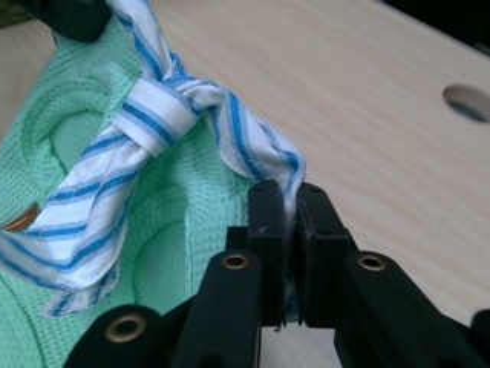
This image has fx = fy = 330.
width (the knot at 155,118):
0.017 m.
